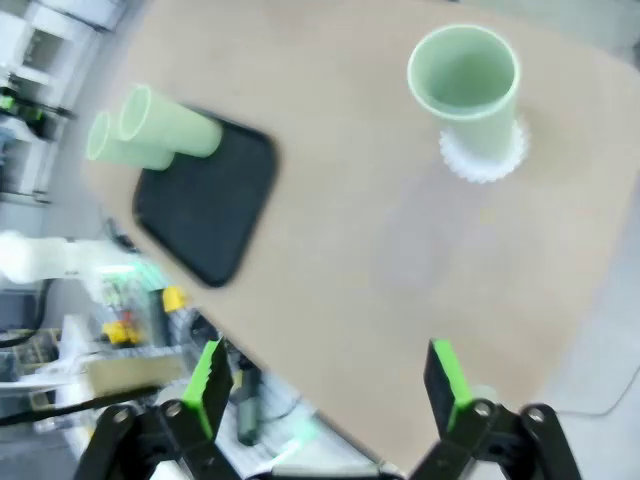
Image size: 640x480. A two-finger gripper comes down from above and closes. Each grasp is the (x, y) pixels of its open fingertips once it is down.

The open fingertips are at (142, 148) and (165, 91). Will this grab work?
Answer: Yes

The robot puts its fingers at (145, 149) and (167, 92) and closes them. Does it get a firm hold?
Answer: Yes

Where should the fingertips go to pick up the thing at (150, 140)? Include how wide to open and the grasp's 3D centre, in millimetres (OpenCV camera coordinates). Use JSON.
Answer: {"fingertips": [[140, 147], [160, 90]], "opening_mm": 90, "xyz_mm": [-255, -199, 471]}

